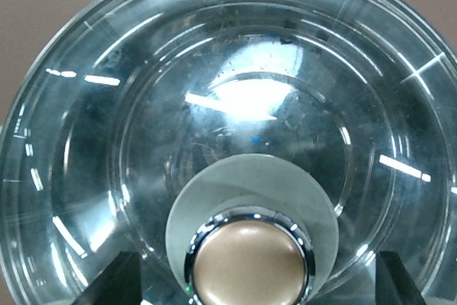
### how far is the lid at pixel (x=178, y=101) off the gripper line vertically in the hand cam
(in cm)
Up by 6.2 centimeters.

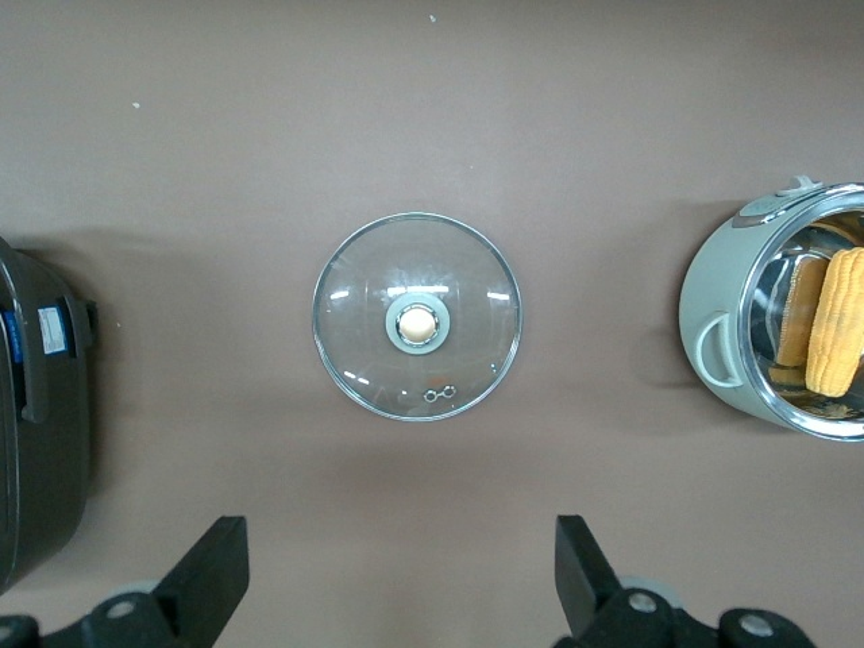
### how far is the lid at pixel (x=419, y=307) off the gripper line vertically in the hand cam
(in cm)
Up by 5.2 centimeters.

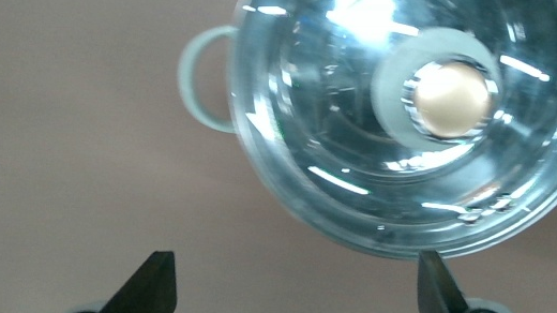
### how far is the lid at pixel (x=423, y=63) off the gripper line vertically in the hand cam
(in cm)
Up by 7.8 centimeters.

